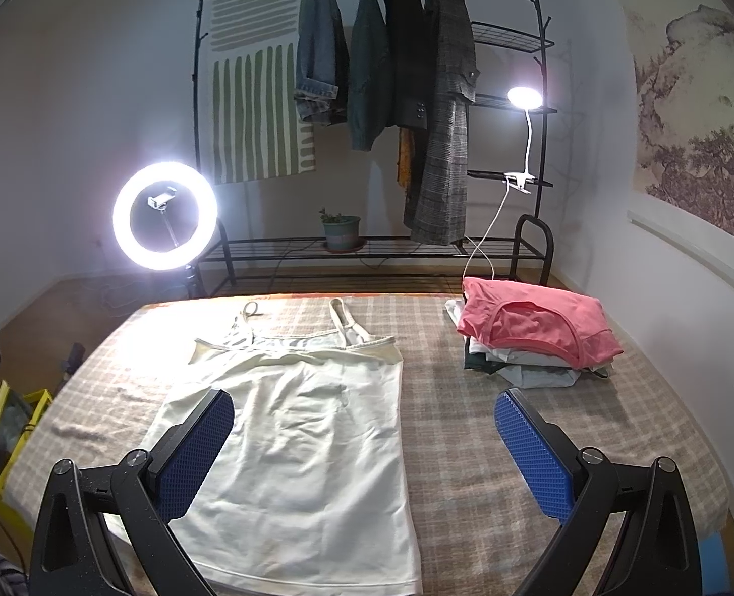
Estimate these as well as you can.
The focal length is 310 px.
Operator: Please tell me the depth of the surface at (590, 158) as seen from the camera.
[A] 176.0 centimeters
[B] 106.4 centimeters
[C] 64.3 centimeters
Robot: B
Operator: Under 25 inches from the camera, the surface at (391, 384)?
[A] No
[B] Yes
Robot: B
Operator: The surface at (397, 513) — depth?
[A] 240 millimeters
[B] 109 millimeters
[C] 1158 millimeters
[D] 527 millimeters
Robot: A
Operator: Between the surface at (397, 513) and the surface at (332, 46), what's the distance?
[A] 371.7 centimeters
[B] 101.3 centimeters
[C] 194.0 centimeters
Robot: B
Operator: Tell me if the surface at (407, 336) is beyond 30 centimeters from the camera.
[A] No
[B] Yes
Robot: B
